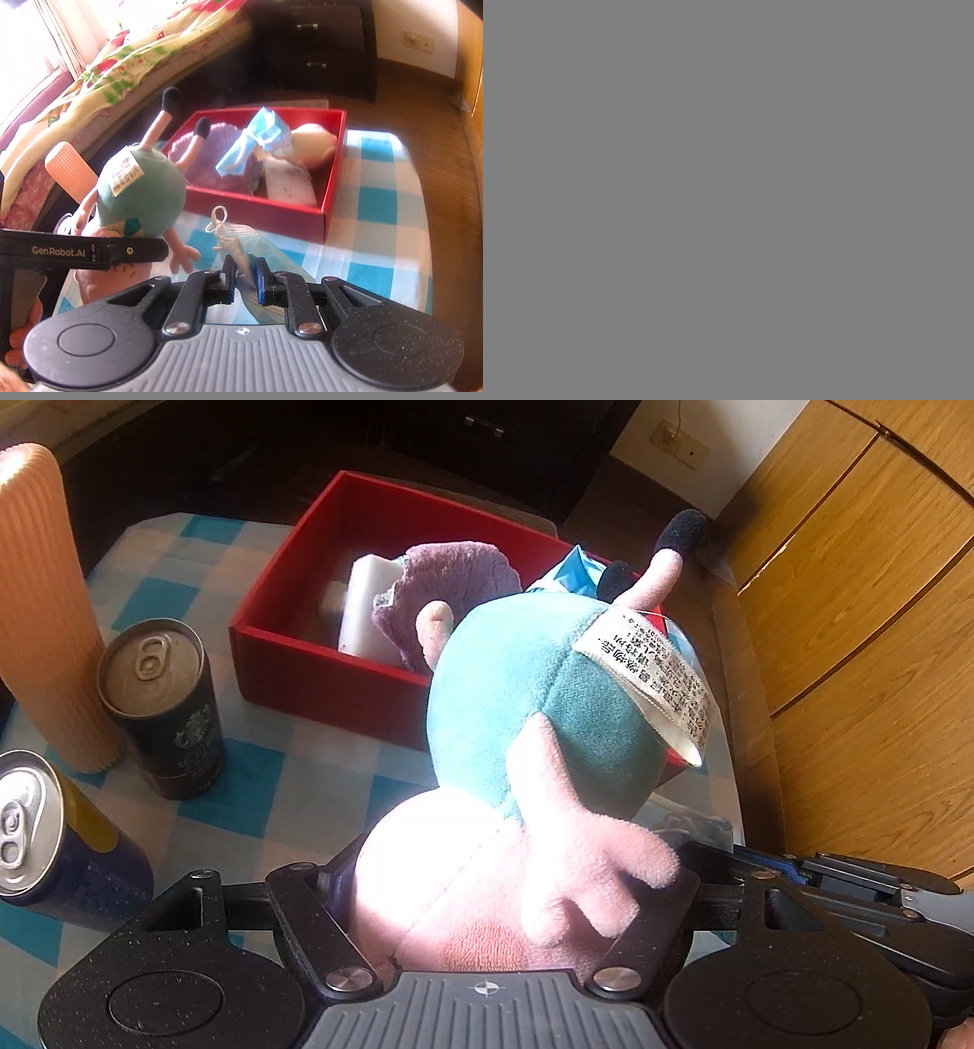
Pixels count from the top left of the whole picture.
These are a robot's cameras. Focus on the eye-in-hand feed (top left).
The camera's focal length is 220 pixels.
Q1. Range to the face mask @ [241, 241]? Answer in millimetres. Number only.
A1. 135

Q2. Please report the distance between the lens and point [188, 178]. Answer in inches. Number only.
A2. 11.7

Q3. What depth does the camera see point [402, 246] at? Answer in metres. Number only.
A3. 0.218

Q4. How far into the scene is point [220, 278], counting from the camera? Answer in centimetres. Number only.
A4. 9.9

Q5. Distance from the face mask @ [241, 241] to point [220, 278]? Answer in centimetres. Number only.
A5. 3.9

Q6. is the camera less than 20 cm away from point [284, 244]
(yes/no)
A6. no

